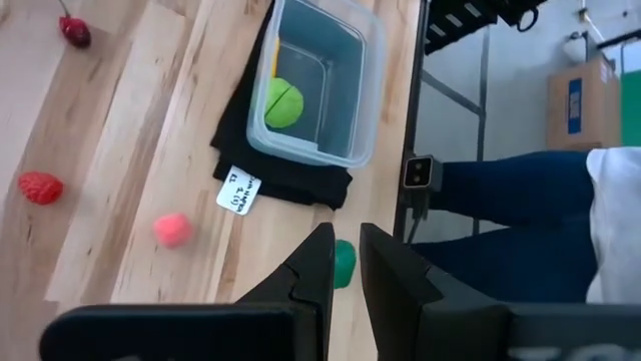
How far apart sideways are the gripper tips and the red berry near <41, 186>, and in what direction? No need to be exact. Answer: My estimate is 22 cm to the left.
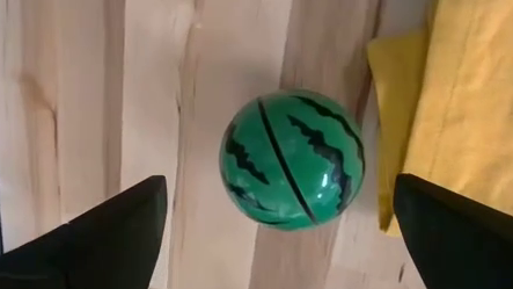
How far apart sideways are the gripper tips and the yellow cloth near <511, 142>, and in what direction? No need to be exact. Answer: My estimate is 10 cm to the right.
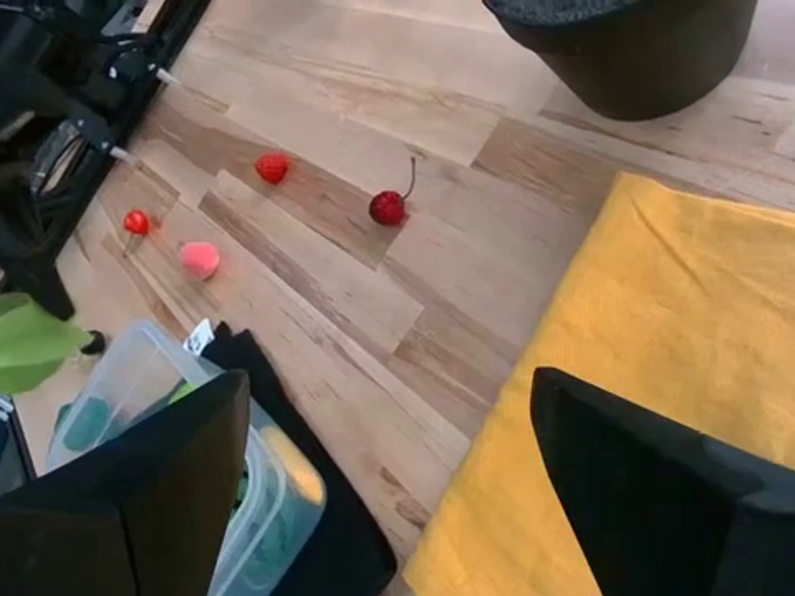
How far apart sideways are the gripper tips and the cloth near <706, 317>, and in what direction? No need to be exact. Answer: My estimate is 14 cm to the right.
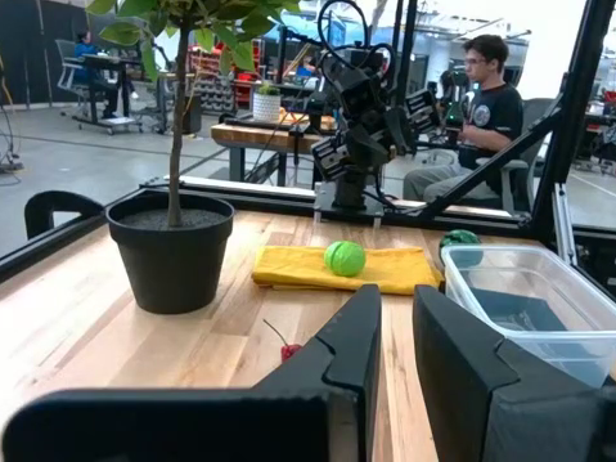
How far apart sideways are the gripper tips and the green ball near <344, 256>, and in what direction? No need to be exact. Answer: My estimate is 4 cm to the left.
